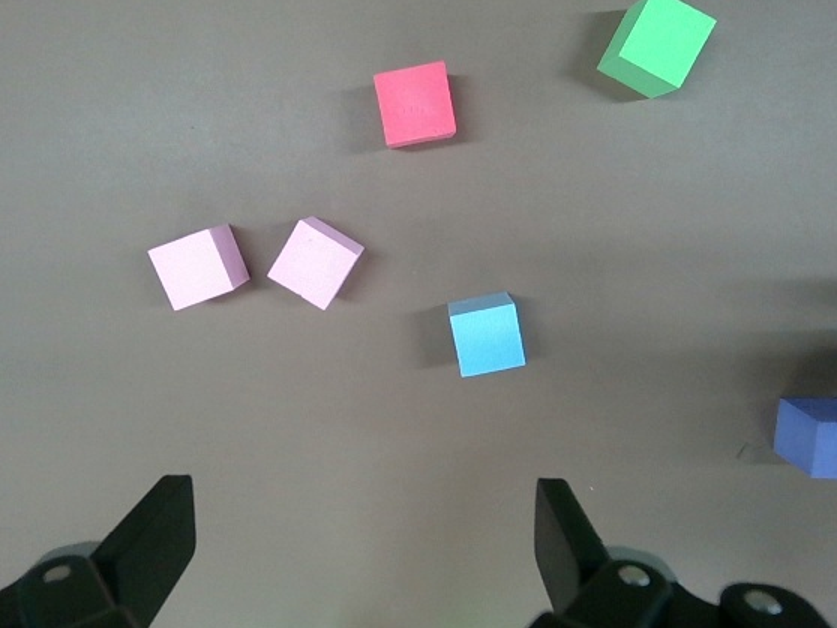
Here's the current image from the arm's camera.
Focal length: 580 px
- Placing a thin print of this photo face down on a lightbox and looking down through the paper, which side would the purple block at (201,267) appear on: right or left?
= right
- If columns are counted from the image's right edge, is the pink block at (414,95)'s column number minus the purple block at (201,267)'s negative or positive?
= negative
